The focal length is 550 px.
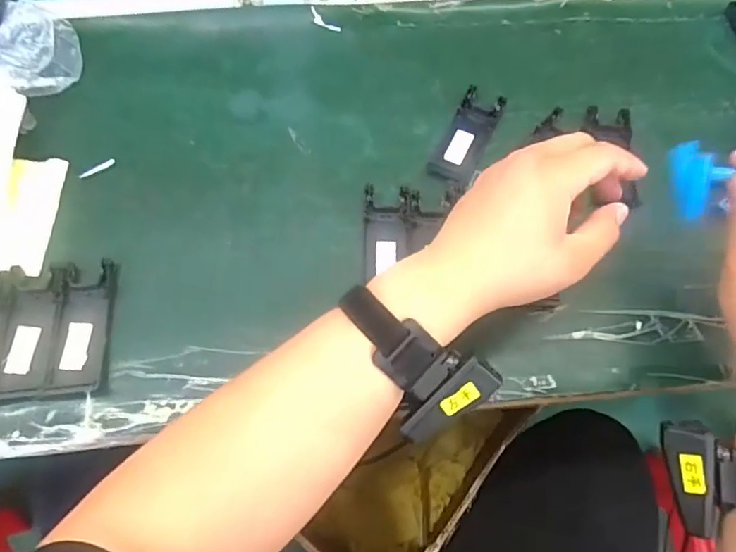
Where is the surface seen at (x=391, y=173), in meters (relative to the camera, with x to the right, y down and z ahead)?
(0.021, -0.090, 0.480)

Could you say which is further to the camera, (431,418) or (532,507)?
(532,507)

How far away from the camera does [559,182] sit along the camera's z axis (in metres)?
0.325

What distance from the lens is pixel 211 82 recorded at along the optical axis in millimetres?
515

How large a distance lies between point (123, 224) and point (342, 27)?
28.5cm

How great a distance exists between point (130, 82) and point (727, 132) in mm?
555

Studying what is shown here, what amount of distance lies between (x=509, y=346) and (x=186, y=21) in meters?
0.436

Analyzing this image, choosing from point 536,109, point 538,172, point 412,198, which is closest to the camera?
point 538,172

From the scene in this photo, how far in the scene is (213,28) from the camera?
541mm

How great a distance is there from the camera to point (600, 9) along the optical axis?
0.564 m

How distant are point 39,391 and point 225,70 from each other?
323 millimetres

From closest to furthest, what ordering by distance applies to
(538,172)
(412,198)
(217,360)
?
1. (538,172)
2. (217,360)
3. (412,198)

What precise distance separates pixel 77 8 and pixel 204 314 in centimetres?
33.2

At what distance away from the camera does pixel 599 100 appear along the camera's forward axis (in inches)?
20.92

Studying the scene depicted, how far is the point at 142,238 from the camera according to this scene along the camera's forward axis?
44.3cm

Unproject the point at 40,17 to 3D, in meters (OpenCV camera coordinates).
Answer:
(-0.294, -0.232, 0.493)

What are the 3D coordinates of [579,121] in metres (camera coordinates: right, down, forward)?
(0.195, -0.143, 0.507)

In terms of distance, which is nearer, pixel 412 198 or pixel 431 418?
pixel 431 418

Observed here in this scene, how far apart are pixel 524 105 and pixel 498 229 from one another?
23.3cm

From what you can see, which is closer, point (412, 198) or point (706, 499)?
point (706, 499)

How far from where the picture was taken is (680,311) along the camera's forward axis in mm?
439

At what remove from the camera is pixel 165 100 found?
499 millimetres

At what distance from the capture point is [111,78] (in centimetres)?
50.2
